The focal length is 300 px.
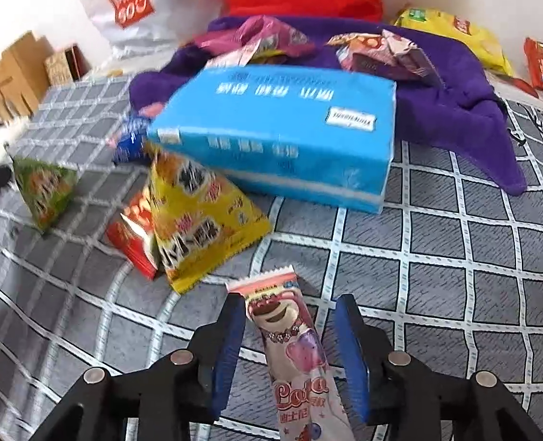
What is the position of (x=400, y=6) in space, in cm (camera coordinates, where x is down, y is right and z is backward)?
(-35.8, 20.6, -36.5)

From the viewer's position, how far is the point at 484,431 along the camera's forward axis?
41 millimetres

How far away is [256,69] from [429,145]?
148mm

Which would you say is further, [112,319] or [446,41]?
[446,41]

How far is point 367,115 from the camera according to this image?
0.153 m

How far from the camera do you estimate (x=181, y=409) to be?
2.35 inches

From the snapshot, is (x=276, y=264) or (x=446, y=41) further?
(x=446, y=41)

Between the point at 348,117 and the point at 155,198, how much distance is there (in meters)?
0.111

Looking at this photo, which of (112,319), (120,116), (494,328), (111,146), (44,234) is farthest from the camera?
(120,116)

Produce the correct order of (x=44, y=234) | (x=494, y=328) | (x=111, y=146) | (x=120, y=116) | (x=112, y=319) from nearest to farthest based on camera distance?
1. (x=494, y=328)
2. (x=112, y=319)
3. (x=44, y=234)
4. (x=111, y=146)
5. (x=120, y=116)

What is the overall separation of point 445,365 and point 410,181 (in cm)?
12.7

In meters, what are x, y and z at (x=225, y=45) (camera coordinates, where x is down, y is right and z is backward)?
(-0.180, -0.050, -0.266)

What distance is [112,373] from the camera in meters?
0.141

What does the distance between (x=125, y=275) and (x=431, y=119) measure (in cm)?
24.4

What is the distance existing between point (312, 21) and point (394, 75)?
168 mm

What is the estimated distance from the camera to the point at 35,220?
20.3 centimetres

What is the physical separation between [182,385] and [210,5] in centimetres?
50.0

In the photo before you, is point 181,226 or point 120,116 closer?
point 181,226

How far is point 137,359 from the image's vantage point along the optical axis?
143mm

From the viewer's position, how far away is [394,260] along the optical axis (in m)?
0.162

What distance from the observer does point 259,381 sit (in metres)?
0.129

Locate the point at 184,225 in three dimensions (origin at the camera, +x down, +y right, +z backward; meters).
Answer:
(0.002, -0.045, -0.148)

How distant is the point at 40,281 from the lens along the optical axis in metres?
0.179
